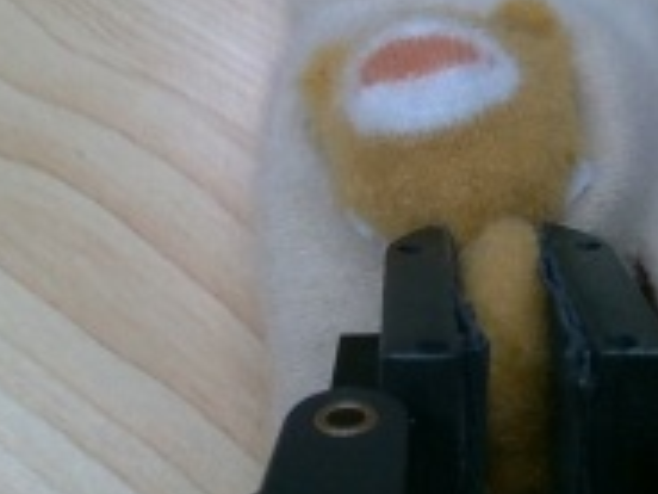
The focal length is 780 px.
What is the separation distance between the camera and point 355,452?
64 millimetres

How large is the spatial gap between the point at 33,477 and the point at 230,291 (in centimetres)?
4.3

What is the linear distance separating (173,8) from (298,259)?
8.1cm

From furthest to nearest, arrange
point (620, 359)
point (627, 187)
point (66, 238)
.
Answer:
point (66, 238)
point (627, 187)
point (620, 359)

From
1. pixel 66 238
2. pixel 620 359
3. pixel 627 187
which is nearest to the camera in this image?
pixel 620 359

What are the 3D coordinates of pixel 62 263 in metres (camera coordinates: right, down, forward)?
(-0.047, 0.003, 0.147)

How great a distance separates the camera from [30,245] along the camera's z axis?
0.149 meters

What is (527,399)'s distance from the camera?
0.083m

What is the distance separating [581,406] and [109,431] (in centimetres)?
8.7

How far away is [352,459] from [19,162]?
0.116 metres

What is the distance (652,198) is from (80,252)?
100mm

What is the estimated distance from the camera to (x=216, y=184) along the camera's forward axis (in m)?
0.150

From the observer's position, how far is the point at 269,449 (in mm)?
126

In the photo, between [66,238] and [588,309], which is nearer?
[588,309]

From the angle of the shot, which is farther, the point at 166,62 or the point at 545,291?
the point at 166,62

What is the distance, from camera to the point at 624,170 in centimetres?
10.7

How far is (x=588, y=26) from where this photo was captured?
0.119 meters

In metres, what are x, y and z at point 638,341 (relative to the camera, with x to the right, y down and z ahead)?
(0.029, 0.009, 0.070)

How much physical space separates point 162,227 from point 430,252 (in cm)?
7.2

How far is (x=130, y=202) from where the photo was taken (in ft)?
0.493

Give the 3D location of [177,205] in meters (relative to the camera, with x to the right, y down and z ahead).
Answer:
(-0.028, -0.008, 0.149)

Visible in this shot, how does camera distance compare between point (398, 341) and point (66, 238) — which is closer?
point (398, 341)

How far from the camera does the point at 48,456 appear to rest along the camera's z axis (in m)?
0.132
